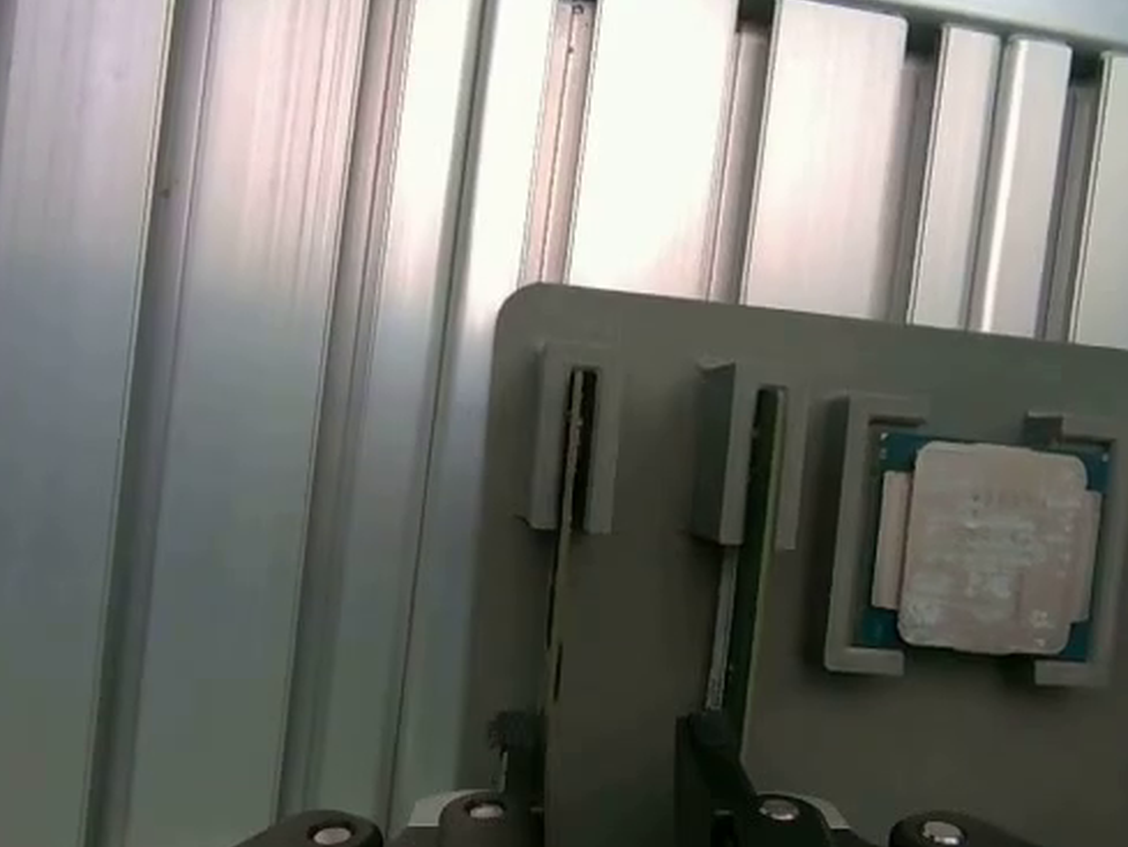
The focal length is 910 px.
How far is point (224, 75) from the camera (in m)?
0.19
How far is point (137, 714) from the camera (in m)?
0.20
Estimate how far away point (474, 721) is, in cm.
19.5
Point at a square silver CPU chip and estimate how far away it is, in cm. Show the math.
Pixel: (986, 548)
Opposite edges: (975, 652), (996, 446)
Size in the image = sqrt((996 - 975)**2 + (652 - 446)**2) = 207 px
Real size ~ 4.3 cm
Distance = focal length * real size / size in the image = 910 * 4.3 / 207 = 18.9 cm
